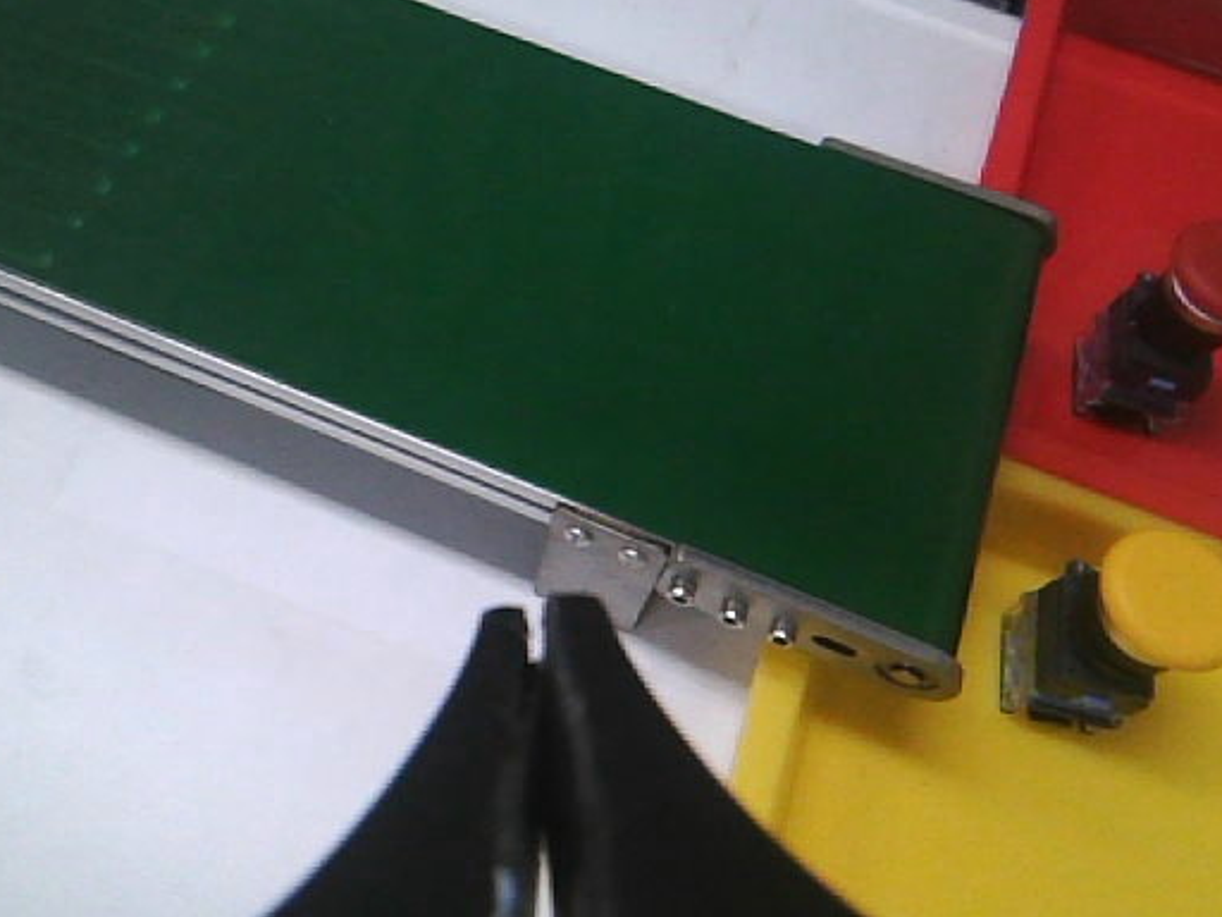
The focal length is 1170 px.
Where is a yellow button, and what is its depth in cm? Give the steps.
Pixel: (1170, 598)
Edge pixels: (1174, 531), (1174, 667)
Apparent size = 667 - 531 = 136 px
Physical size ≈ 3.6 cm
Distance from the camera = focal length * physical size / apparent size = 1170 * 3.6 / 136 = 31.0 cm
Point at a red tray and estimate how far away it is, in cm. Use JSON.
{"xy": [1153, 103], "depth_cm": 49.8}
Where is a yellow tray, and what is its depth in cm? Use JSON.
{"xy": [1010, 844], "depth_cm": 34.8}
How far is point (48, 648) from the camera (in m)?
0.353
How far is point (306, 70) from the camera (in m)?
0.379
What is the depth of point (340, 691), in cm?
35.4
